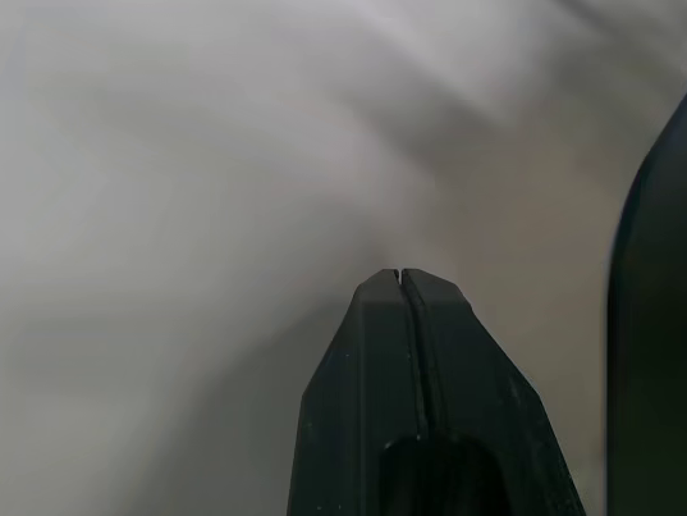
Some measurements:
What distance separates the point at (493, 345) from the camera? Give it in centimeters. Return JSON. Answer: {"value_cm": 6.8}
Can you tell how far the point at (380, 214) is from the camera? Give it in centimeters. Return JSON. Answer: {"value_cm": 12.3}
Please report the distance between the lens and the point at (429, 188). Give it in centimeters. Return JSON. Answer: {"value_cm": 13.3}
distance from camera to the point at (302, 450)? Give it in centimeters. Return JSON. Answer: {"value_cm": 5.9}
